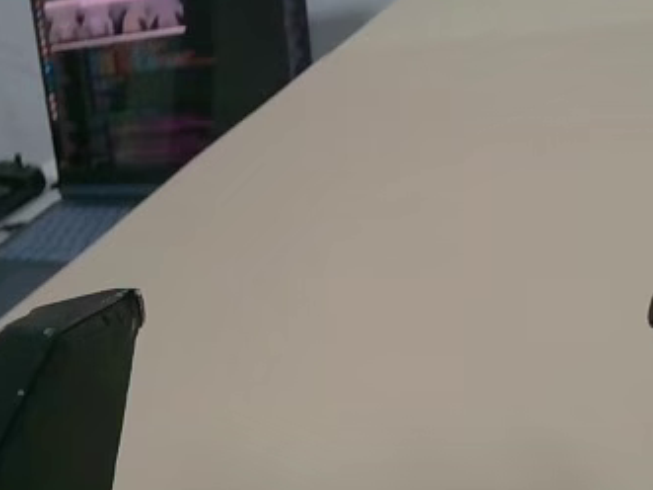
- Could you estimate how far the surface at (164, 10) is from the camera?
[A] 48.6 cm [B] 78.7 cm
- [B] 78.7 cm
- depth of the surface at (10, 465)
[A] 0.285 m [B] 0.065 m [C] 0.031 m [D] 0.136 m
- [B] 0.065 m
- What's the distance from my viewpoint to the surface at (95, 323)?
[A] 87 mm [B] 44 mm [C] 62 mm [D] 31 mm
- [A] 87 mm
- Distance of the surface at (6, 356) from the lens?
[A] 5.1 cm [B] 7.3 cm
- [B] 7.3 cm
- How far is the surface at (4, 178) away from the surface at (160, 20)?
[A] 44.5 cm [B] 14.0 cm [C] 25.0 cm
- [C] 25.0 cm
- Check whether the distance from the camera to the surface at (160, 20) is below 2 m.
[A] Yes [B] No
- [A] Yes
